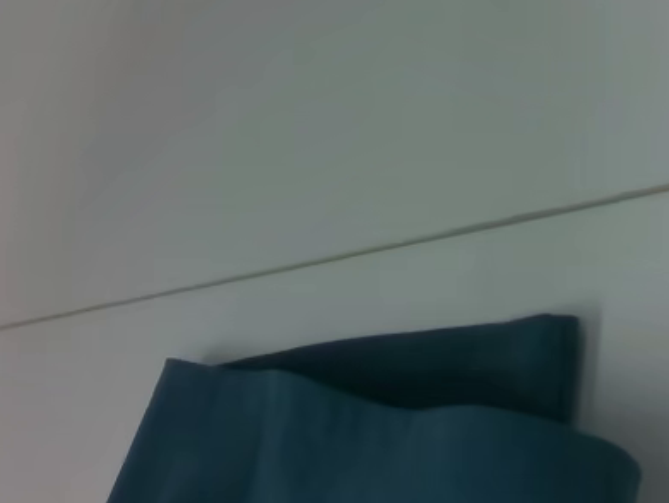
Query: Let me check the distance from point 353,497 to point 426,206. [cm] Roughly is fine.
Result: 14 cm
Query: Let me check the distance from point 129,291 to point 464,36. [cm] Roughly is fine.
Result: 24 cm
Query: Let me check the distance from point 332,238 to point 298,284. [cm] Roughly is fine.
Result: 3 cm
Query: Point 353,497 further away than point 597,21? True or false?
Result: false
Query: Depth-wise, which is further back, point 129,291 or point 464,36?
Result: point 129,291
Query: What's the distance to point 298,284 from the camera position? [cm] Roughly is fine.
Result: 50 cm
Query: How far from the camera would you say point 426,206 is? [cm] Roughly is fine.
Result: 46 cm
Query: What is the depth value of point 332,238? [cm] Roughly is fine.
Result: 50 cm
